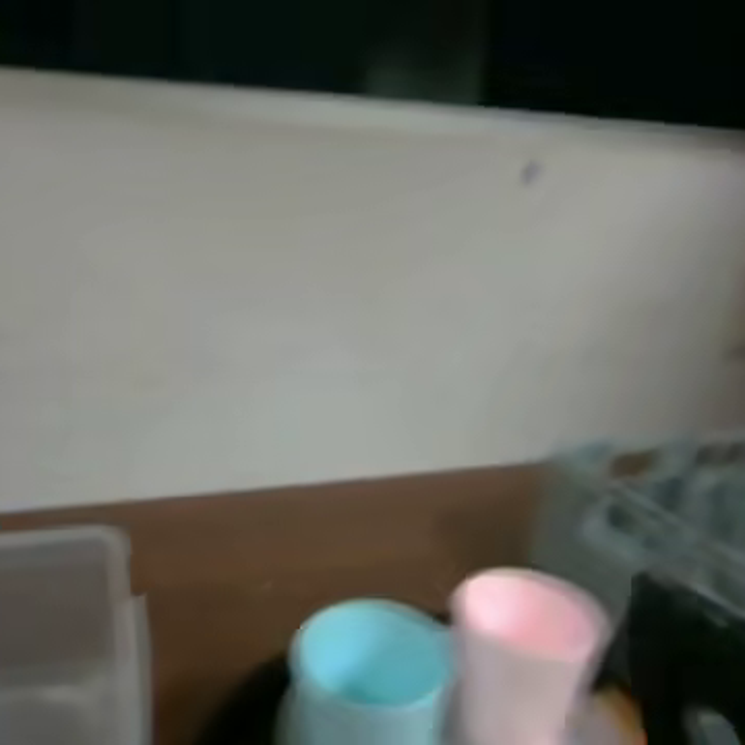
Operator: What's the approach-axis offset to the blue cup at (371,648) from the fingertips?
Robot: About 7.2 in, forward only.
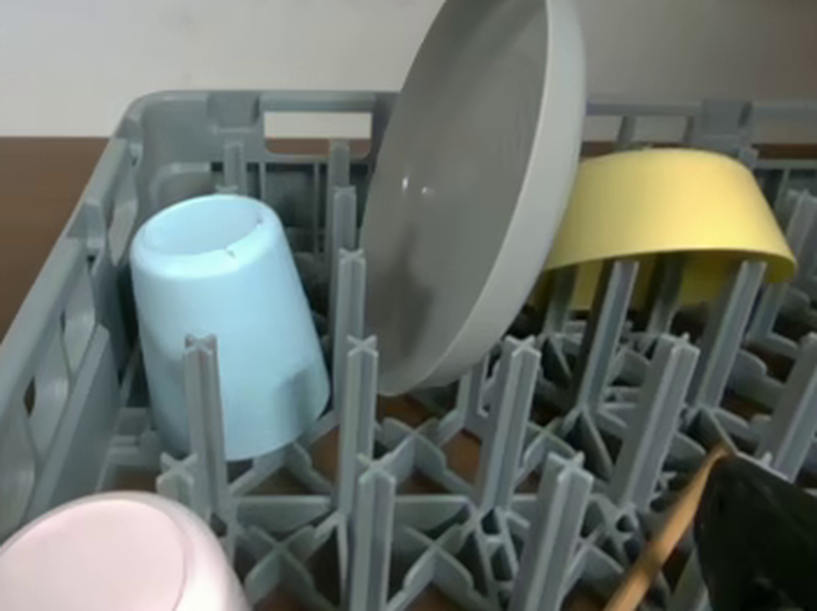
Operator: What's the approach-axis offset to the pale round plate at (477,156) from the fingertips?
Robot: About 9.9 in, forward only.
